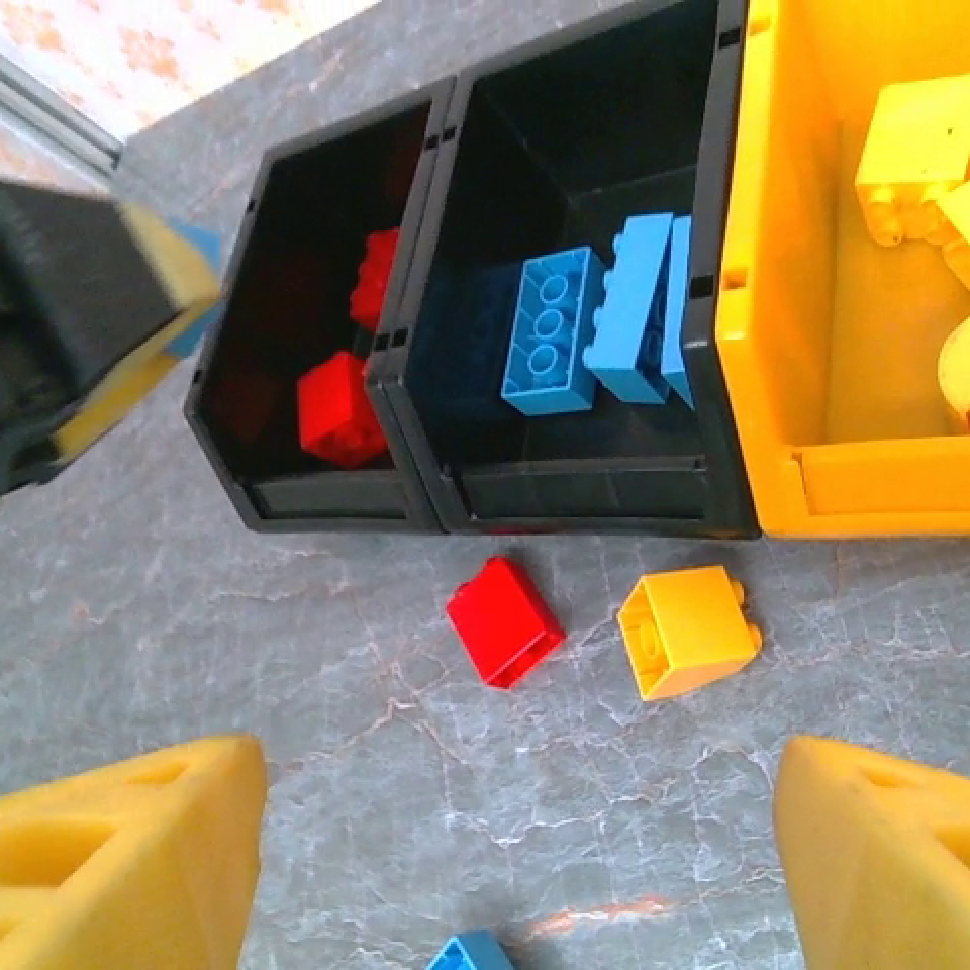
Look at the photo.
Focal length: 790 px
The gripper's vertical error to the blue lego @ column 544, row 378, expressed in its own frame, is 1.1 inches down.
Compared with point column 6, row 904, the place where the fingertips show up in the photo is higher.
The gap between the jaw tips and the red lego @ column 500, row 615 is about 8.0 inches.
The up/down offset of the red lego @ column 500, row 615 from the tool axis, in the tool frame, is 4.0 inches down.
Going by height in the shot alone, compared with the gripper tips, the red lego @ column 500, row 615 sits higher.
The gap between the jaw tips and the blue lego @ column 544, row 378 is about 9.0 inches.
